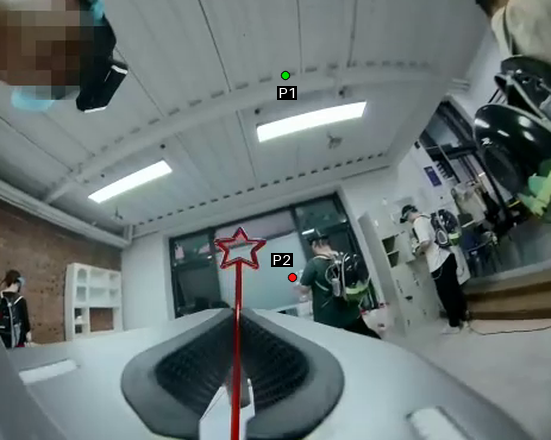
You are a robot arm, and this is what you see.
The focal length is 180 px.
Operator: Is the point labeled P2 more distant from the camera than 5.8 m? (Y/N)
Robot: N
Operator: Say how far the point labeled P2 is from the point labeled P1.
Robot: Approx. 2.88 m
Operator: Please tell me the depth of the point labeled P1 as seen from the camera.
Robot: Approx. 1.51 m
